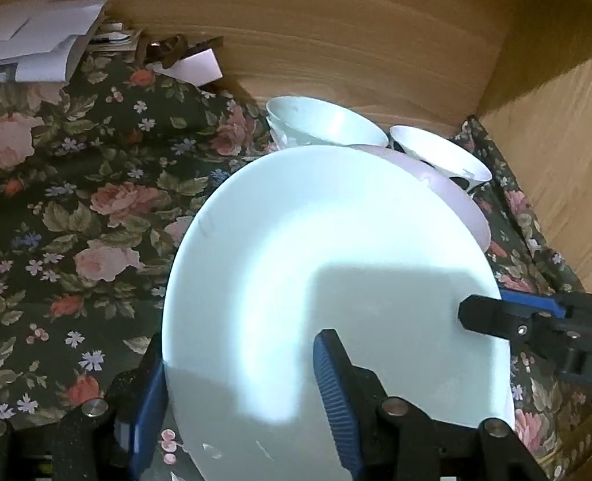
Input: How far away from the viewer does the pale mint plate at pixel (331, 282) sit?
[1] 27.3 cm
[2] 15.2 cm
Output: [2] 15.2 cm
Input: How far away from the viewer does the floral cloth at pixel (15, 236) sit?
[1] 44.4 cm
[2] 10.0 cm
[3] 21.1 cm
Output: [3] 21.1 cm
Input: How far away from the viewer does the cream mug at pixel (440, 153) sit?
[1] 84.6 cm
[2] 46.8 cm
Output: [2] 46.8 cm
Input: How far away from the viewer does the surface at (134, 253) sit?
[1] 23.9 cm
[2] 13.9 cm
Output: [1] 23.9 cm
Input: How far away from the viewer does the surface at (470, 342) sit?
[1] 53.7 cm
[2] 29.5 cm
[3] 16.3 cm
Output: [3] 16.3 cm
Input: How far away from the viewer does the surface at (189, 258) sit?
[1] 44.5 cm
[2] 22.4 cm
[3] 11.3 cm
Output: [3] 11.3 cm
